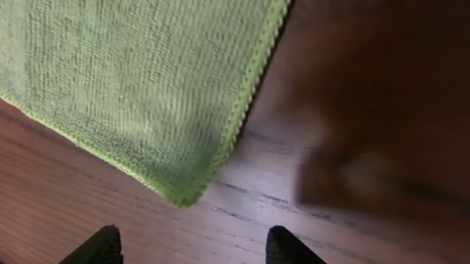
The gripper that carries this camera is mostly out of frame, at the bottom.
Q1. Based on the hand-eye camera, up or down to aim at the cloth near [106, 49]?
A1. Up.

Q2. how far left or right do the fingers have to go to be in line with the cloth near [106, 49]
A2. 31 mm left.

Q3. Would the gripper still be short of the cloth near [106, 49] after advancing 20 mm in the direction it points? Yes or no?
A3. Yes.

